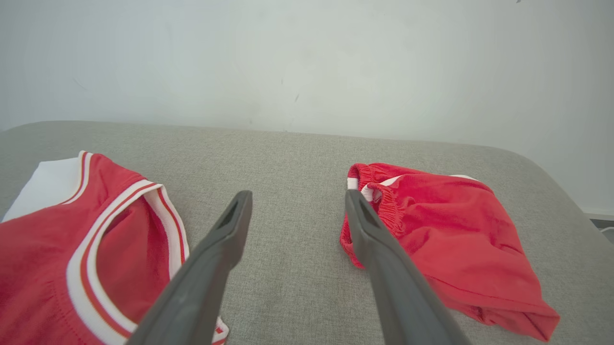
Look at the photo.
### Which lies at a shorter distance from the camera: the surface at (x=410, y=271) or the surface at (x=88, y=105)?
I'd say the surface at (x=410, y=271).

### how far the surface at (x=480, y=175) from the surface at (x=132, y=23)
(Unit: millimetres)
Estimated: 687 mm.

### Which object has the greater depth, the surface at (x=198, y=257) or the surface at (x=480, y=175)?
The surface at (x=480, y=175) is further away.

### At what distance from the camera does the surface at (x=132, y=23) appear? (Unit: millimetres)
It's 462 mm away.

